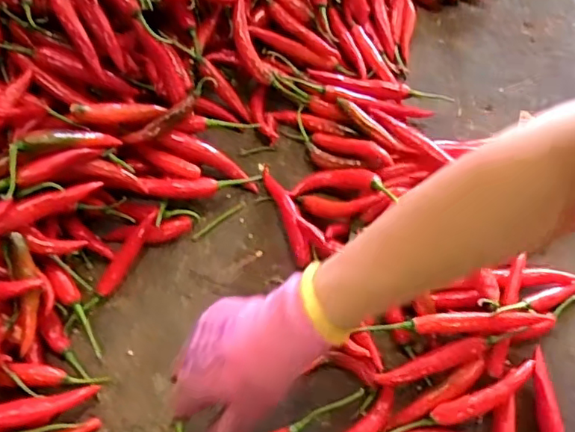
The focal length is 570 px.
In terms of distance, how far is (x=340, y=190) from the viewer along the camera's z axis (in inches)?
23.55

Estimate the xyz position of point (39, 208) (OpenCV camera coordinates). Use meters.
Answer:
(-0.228, -0.007, 0.520)

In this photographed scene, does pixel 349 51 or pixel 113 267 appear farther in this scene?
pixel 349 51

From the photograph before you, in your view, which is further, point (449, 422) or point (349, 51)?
point (349, 51)

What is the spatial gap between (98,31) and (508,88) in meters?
0.472

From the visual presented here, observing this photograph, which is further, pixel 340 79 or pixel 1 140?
pixel 340 79

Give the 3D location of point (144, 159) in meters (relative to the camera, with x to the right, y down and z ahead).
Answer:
(-0.154, -0.061, 0.610)

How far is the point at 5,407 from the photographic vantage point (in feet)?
1.582

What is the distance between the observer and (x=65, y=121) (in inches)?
21.68

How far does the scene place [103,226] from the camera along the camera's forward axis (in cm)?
61.1

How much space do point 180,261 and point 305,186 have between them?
154 mm

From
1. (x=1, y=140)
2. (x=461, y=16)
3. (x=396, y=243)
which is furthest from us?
(x=461, y=16)

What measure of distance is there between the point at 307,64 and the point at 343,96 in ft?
0.237

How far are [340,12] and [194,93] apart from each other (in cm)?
21.3

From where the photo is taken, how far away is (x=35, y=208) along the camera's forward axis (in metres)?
0.518

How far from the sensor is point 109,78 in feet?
1.866

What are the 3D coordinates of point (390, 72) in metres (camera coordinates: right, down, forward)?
(0.122, -0.171, 0.674)

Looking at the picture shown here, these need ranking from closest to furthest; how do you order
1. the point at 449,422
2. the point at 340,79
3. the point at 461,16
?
the point at 449,422
the point at 340,79
the point at 461,16

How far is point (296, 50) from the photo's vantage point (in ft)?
2.188

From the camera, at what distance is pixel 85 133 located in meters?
0.549

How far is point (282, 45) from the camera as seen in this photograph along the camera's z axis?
667 millimetres

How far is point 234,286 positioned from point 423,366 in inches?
7.75

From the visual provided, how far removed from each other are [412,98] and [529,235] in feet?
1.121
